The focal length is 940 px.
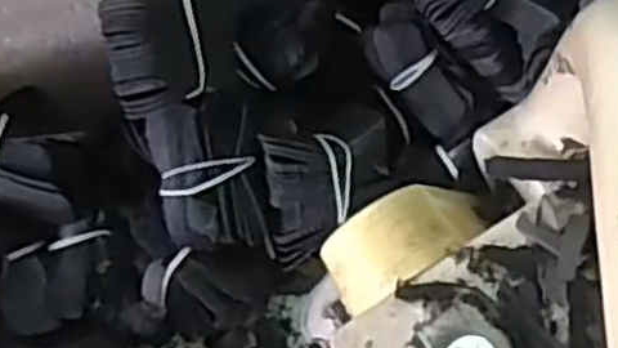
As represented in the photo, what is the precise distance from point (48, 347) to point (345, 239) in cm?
19.4

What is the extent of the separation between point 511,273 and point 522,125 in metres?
0.085

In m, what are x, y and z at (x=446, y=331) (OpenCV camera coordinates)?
(0.059, 0.067, 0.400)

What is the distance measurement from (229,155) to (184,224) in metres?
0.042

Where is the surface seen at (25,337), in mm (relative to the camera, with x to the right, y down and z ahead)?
(-147, 85, 526)

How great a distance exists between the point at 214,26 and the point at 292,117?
0.224 ft

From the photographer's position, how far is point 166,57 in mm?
465

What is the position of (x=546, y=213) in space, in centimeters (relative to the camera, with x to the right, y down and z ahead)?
(10.7, 1.8, 41.2)

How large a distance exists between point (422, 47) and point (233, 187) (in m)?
0.130

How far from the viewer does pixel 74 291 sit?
51.2 cm

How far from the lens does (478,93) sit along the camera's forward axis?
0.521m

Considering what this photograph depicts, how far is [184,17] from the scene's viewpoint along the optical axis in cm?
47.1

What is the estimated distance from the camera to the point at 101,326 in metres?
0.517

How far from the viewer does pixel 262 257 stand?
523mm

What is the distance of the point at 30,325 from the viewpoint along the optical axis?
52.2 centimetres

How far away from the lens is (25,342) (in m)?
0.527

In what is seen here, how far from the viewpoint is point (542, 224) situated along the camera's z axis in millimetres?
411
